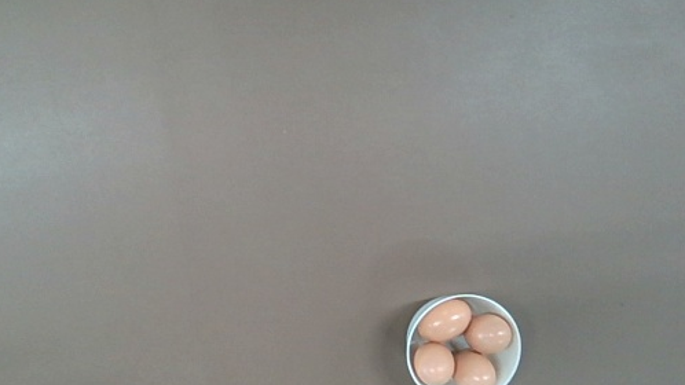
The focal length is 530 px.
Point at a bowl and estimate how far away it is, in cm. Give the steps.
Position in the image: (506, 360)
Edge pixels: (406, 349), (520, 349)
Span in the image = 520 - 406 = 114 px
Real span ≈ 11.5 cm
Distance = focal length · real span / span in the image = 530 · 11.5 / 114 = 53.5 cm
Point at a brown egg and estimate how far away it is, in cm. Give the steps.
Position in the image: (444, 322)
Edge pixels: (420, 333), (469, 309)
Span in the image = √((469 - 420)² + (333 - 309)²) = 55 px
Real span ≈ 5.6 cm
Distance = focal length · real span / span in the image = 530 · 5.6 / 55 = 54.0 cm
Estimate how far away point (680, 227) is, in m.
0.571
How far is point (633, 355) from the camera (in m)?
0.585
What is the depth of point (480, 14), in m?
0.548
